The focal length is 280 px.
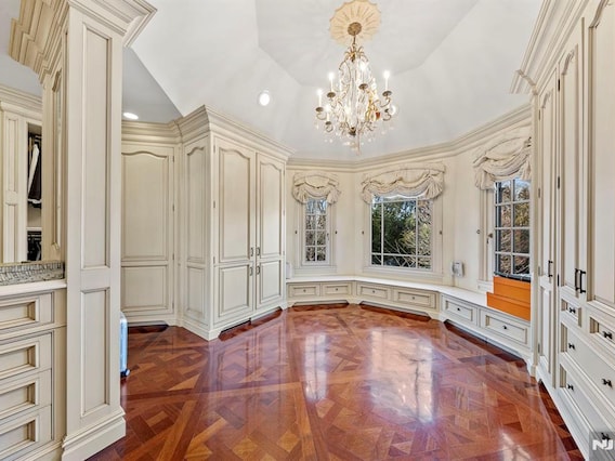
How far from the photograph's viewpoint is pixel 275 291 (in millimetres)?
4654

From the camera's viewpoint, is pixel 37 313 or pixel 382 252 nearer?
pixel 37 313

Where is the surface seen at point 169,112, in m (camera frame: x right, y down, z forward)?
(-1.69, -1.45, 3.49)

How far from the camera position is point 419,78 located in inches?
155

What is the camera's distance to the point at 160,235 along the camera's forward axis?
12.9ft

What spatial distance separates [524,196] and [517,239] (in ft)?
1.80

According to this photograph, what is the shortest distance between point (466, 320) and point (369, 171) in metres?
3.01

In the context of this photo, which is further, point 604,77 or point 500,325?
point 500,325

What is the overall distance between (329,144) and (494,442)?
460 cm

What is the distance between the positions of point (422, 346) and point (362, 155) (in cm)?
350

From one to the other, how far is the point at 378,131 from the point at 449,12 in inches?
82.1

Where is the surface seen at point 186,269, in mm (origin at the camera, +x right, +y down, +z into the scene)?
(-1643, 538, 3891)

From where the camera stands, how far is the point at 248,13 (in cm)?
283

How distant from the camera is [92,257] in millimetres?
1709

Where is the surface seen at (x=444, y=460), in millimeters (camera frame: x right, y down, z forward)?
(789, 1321, 1613)

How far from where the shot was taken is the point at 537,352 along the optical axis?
8.22 feet

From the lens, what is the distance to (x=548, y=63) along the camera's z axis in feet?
7.02

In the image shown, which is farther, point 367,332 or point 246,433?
point 367,332

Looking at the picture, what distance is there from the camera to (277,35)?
3.18m

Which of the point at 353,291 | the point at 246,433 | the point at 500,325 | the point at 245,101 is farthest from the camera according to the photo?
the point at 353,291

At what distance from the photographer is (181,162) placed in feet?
13.0

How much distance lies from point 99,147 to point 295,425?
2.18 meters

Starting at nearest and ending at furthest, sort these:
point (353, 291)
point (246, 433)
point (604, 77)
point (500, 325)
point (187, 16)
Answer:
point (604, 77) → point (246, 433) → point (187, 16) → point (500, 325) → point (353, 291)
